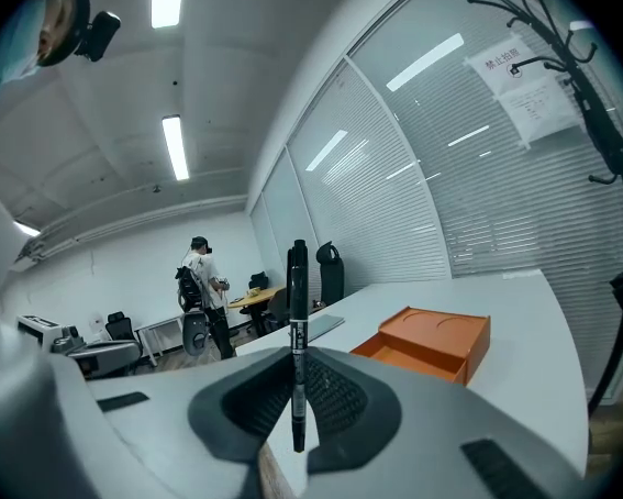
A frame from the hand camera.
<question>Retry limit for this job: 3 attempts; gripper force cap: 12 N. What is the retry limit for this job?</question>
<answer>3 attempts</answer>
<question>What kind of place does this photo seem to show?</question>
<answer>An indoor office or workspace</answer>
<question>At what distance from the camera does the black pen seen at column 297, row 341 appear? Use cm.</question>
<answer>Seen from the camera, the black pen seen at column 297, row 341 lies at a depth of 10 cm.</answer>
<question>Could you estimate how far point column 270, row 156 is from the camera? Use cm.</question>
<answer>From where the picture was taken, point column 270, row 156 is about 211 cm away.</answer>
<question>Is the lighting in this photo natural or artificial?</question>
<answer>Artificial</answer>
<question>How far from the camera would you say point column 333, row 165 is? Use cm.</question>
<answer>From the viewpoint of this photo, point column 333, row 165 is 130 cm away.</answer>
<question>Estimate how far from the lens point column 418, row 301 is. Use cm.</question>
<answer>Along the camera's viewing axis, point column 418, row 301 is 65 cm out.</answer>
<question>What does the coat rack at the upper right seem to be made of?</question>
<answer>Dark metal or plastic</answer>
